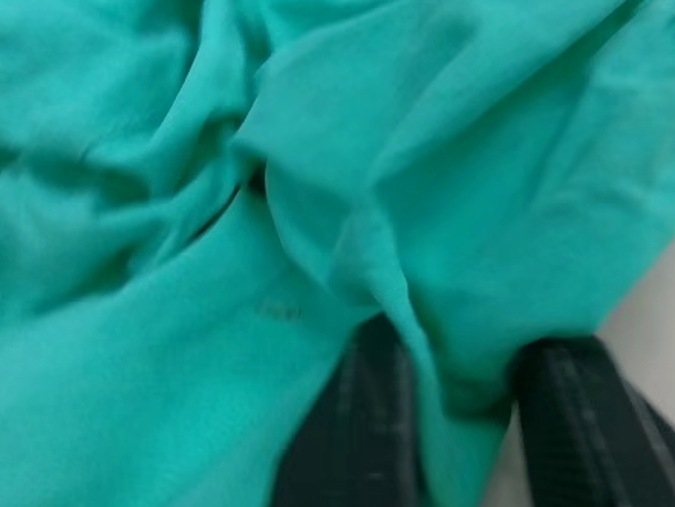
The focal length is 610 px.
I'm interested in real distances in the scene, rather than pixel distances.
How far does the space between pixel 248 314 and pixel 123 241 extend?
3.0cm

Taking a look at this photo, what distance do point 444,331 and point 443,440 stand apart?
16 mm

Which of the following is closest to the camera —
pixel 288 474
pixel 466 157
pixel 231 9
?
pixel 288 474

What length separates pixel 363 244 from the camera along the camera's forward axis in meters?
0.092

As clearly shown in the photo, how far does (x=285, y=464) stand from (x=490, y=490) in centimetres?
3.0

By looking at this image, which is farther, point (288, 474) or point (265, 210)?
point (265, 210)

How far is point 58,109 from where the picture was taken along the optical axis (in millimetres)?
124

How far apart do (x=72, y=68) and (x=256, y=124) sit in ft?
0.138

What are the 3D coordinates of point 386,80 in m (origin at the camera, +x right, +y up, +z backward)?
(0.008, 0.029, -0.103)

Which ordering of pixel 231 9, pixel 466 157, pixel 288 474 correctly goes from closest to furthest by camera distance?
pixel 288 474 < pixel 466 157 < pixel 231 9

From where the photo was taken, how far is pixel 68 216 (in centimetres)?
12.4

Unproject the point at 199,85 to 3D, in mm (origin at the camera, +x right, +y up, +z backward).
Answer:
(-27, 33, -124)

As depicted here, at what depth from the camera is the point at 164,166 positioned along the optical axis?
0.123m

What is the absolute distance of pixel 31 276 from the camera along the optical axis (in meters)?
0.126

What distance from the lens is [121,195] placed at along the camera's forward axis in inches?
4.92

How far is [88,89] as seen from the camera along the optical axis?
4.89 inches

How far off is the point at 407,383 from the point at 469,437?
0.057 ft

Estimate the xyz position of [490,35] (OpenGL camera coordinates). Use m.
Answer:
(0.023, 0.032, -0.088)

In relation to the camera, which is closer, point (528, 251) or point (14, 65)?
point (528, 251)

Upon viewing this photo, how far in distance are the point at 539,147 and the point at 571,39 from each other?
1.6 cm

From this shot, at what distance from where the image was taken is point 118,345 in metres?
0.107

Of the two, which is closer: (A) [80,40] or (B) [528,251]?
(B) [528,251]

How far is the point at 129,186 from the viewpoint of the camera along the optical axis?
0.124 m
